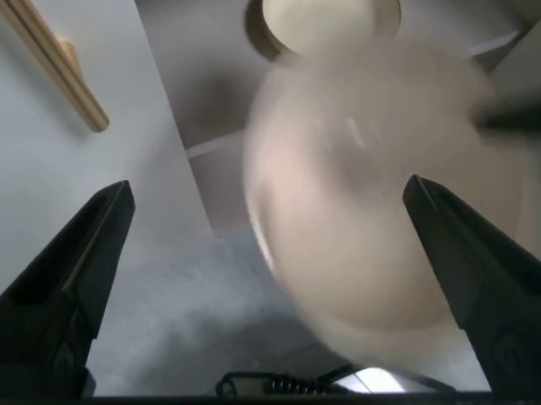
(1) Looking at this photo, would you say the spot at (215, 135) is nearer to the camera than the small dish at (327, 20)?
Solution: yes
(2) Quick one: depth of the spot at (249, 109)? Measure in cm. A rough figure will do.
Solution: 33 centimeters
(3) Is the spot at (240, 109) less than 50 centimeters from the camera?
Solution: yes
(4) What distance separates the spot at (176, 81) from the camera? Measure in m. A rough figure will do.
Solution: 0.33 meters
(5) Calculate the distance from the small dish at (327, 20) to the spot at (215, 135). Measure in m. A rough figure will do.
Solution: 0.17 meters
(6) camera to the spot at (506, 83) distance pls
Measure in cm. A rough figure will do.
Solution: 43 centimeters
